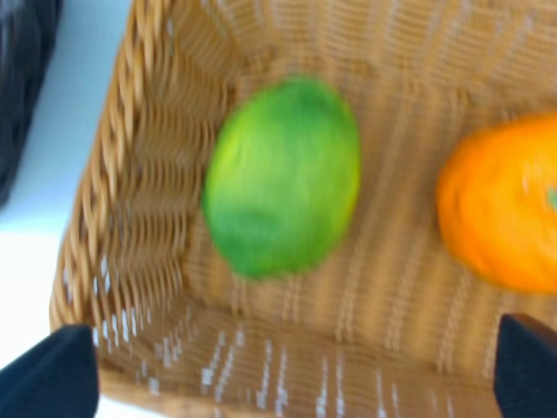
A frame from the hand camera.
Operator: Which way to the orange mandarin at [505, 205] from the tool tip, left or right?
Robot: right
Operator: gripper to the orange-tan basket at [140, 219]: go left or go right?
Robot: left
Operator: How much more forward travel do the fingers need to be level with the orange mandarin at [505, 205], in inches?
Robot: 3.1 inches
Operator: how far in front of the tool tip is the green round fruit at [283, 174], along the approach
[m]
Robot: 0.084 meters
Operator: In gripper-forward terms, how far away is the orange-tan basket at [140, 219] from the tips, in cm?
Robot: 9.3 centimeters
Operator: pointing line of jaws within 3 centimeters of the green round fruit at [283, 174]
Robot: yes
